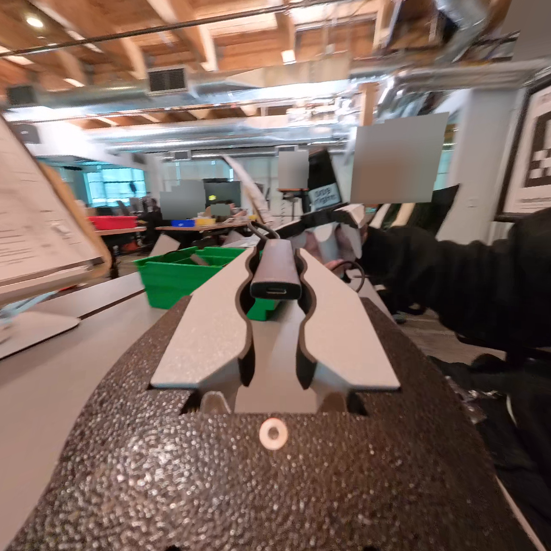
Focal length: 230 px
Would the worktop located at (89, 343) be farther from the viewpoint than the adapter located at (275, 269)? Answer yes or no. yes
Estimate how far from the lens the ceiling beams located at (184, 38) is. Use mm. 3030 mm
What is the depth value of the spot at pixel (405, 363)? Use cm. 6.9 cm
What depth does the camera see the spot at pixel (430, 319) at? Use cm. 204.2 cm
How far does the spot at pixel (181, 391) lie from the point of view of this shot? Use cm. 6.2 cm
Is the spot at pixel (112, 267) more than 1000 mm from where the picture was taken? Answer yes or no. yes
